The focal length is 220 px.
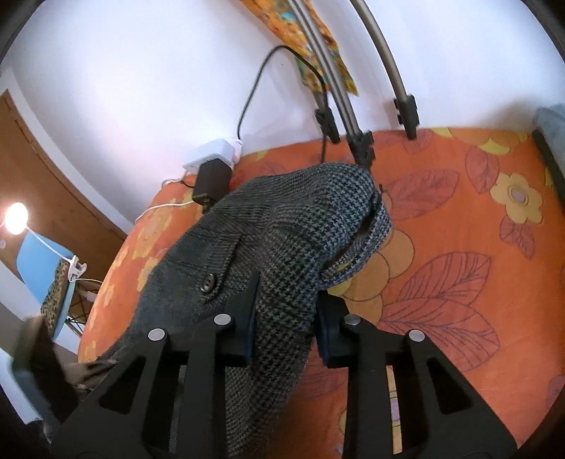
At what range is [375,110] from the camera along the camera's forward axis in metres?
0.226

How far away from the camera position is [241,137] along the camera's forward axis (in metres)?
0.348

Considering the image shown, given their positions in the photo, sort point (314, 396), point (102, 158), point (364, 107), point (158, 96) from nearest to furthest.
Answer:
point (314, 396) < point (364, 107) < point (158, 96) < point (102, 158)

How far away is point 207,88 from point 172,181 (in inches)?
14.35

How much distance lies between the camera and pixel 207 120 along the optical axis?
337 millimetres

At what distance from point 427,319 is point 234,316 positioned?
0.120m

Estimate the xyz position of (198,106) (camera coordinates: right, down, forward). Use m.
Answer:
(-0.146, -0.203, 0.315)

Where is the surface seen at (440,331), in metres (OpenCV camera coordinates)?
(0.101, 0.069, 0.099)

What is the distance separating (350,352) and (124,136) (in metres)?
0.698

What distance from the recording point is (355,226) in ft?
0.325

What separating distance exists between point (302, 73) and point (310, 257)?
20.9 centimetres

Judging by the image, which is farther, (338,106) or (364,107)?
(364,107)

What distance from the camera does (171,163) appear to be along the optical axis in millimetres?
497

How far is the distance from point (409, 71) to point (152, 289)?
1.190 feet

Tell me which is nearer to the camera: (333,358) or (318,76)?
(333,358)

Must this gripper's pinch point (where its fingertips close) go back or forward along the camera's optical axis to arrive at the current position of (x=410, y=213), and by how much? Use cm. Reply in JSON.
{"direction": "forward", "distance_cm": 3.2}

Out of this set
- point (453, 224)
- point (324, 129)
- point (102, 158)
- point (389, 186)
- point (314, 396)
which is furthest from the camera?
point (102, 158)

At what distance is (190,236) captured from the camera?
191 mm

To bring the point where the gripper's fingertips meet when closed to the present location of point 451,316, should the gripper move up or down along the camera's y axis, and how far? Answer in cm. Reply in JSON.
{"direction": "down", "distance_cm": 2.4}

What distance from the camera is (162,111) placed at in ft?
1.144

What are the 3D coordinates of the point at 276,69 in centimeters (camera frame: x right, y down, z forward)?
(-0.9, -19.6, 22.5)

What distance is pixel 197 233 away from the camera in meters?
0.190

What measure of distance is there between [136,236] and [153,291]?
0.388 metres

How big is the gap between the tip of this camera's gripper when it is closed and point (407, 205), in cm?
12.5

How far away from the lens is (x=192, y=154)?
326 mm

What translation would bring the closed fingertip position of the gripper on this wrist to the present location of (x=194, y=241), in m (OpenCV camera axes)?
(-0.082, -0.020, 0.059)

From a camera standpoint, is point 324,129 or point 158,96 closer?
point 324,129
